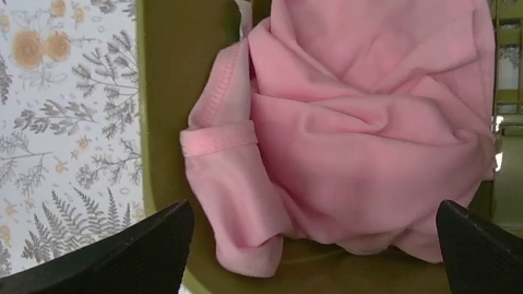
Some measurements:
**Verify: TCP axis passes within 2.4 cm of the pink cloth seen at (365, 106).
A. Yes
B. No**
B. No

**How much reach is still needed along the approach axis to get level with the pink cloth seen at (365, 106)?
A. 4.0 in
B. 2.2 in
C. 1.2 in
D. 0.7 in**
A. 4.0 in

